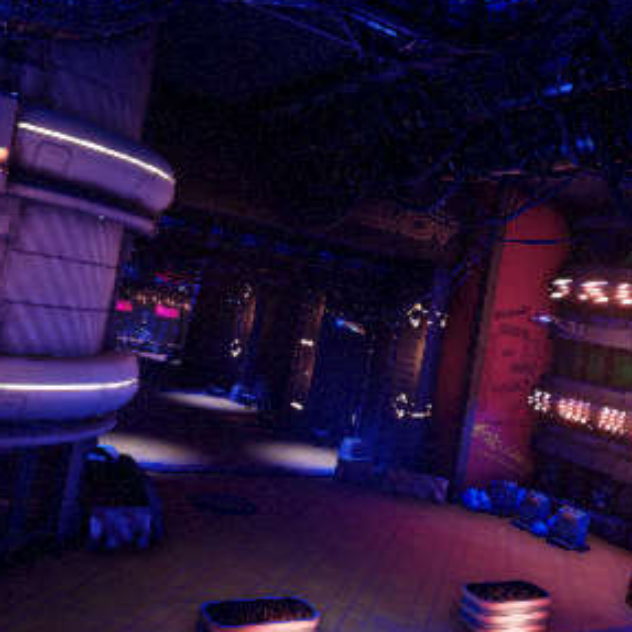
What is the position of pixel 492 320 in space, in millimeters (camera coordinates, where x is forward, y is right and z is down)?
(27702, 7048, 102)

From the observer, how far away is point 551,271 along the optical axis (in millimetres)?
29026

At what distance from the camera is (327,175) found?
73.9 feet

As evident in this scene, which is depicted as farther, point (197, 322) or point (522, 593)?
point (197, 322)

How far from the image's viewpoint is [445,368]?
28970mm

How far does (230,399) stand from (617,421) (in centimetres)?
2405

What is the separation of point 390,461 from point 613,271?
1192cm

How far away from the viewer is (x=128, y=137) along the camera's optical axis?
1461 centimetres

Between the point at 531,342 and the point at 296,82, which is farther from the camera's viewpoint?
the point at 531,342

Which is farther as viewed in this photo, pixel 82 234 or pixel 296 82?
pixel 296 82

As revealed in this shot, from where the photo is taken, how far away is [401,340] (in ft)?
101

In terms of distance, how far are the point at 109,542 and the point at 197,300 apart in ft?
126

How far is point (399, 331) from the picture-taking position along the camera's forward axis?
1213 inches

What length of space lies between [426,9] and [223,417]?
1226 inches

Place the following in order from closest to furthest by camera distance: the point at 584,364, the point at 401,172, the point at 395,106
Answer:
the point at 395,106 → the point at 401,172 → the point at 584,364

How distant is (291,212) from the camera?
2357 cm

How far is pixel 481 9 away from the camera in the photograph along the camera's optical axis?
8600 millimetres

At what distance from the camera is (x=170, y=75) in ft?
69.3

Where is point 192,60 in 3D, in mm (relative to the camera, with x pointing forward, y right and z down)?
(19247, -3349, -7080)

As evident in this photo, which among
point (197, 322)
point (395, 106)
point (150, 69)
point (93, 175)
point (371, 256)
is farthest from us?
point (197, 322)

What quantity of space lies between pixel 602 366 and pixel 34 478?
2063 cm

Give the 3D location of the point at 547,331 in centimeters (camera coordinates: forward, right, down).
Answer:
(2924, 977, 57)

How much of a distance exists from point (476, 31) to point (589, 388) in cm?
2138
